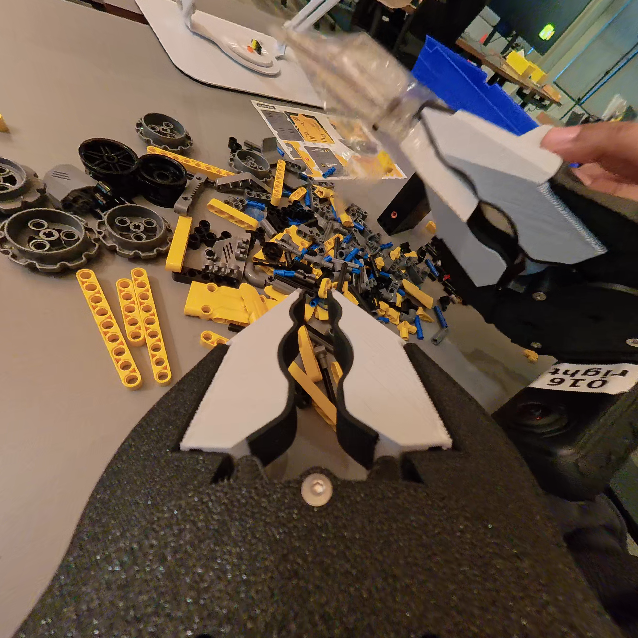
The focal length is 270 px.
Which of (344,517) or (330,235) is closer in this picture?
(344,517)

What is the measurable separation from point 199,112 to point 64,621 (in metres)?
0.341

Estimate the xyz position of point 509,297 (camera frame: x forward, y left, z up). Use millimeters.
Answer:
(157, -112, 13)

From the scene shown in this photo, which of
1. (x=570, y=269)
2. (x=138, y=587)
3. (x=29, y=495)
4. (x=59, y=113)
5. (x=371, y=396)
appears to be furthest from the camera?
(x=59, y=113)

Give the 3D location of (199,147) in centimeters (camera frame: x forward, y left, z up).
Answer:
(24.0, 10.7, 15.4)

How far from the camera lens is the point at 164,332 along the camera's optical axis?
154 mm

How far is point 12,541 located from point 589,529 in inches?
14.76

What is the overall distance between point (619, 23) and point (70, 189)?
804.3 cm

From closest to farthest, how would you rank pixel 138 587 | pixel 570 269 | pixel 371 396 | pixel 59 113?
pixel 138 587
pixel 371 396
pixel 570 269
pixel 59 113

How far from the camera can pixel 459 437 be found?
66 mm

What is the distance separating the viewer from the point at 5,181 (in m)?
0.148

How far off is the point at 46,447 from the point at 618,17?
8.153m

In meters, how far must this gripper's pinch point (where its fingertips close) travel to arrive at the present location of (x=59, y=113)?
0.234

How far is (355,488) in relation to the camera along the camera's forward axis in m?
0.052

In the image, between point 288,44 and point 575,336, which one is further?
point 575,336

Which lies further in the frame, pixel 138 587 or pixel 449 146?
pixel 449 146

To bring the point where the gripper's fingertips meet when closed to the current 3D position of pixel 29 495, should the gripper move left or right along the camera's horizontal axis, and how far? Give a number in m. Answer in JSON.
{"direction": "left", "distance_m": 0.113}

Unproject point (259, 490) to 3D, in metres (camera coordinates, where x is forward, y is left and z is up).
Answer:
(0.052, 0.011, -0.033)

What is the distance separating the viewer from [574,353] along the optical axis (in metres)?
0.154

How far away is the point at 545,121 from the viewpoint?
1.575 m

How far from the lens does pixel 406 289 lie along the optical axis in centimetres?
25.7

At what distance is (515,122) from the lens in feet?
1.746

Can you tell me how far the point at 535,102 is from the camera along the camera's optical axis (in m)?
3.525

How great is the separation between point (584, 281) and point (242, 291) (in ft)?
0.582

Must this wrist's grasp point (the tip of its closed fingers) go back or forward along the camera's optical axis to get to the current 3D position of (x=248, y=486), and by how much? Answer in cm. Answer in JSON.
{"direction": "back", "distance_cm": 10.0}

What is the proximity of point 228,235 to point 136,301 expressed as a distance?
80 mm

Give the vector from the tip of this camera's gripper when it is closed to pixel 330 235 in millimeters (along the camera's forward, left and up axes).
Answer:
(103, -11, 66)
